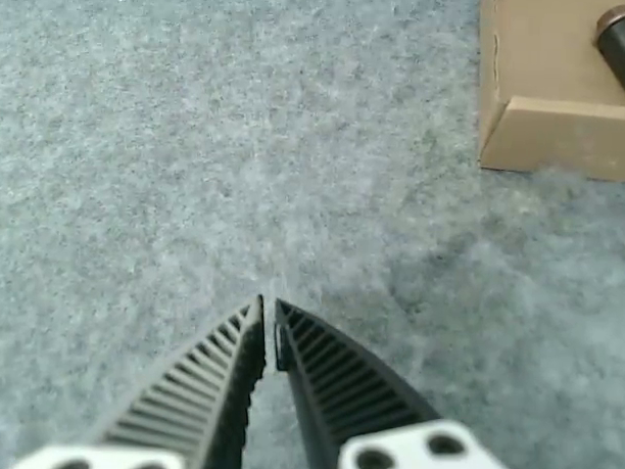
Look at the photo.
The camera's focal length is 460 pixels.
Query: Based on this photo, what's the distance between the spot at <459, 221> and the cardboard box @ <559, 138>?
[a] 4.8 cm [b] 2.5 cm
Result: [a] 4.8 cm
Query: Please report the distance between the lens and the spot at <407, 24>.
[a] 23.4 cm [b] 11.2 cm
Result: [a] 23.4 cm
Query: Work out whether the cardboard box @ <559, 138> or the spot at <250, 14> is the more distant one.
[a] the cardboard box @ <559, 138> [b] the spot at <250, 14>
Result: [b] the spot at <250, 14>
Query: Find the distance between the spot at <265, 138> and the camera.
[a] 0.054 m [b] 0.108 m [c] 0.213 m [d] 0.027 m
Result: [c] 0.213 m
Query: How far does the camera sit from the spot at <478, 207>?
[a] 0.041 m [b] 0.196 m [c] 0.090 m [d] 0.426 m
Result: [b] 0.196 m
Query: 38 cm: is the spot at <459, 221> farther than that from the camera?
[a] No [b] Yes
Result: [a] No
